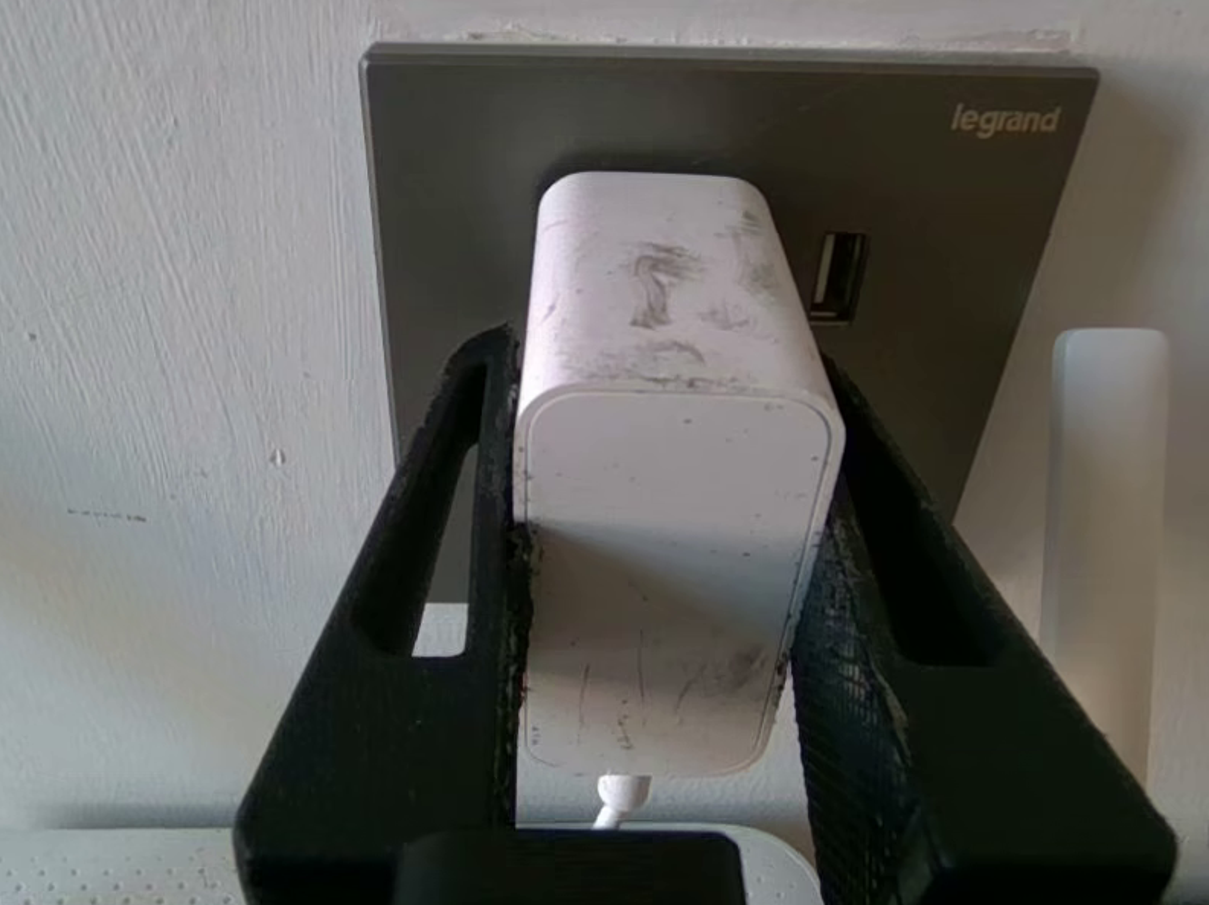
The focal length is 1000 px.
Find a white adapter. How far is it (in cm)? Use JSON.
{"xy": [671, 454], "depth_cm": 9.4}
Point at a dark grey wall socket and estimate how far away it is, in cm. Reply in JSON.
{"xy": [952, 224], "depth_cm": 13.1}
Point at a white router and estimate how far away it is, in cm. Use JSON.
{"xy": [22, 873], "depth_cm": 20.1}
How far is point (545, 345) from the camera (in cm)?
9.8
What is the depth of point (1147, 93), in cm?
13.0
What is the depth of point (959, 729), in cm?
7.4
